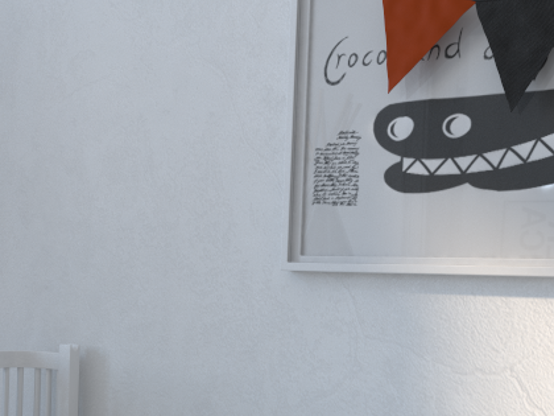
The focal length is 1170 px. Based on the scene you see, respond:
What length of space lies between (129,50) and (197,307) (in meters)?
0.50

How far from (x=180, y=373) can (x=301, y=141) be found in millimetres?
470

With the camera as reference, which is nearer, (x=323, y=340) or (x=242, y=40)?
(x=323, y=340)

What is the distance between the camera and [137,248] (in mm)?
2149

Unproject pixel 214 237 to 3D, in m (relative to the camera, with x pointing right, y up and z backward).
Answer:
(-0.11, -0.05, -2.06)

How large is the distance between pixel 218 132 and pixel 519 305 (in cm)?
62

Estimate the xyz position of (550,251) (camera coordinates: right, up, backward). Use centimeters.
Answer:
(39, -6, -172)

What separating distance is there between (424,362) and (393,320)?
84 mm

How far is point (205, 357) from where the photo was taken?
2.05m

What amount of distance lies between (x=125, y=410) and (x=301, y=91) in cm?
67

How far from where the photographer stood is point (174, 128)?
2126mm

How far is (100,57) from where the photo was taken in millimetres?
2231

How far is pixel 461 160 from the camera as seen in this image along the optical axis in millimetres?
1807

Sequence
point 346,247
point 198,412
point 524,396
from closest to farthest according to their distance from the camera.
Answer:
point 524,396 → point 346,247 → point 198,412

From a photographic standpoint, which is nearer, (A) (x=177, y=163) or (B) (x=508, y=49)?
(B) (x=508, y=49)

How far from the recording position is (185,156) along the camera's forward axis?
2.11 m

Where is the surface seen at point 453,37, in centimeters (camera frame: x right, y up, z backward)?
(26, 25, -183)

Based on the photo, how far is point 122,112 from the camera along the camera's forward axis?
7.20 ft

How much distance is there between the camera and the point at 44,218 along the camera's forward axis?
7.48ft

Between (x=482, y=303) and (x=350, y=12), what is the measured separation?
511 millimetres

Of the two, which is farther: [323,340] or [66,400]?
[66,400]

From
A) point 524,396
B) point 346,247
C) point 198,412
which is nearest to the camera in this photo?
point 524,396

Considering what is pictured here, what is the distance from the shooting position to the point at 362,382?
6.19 feet
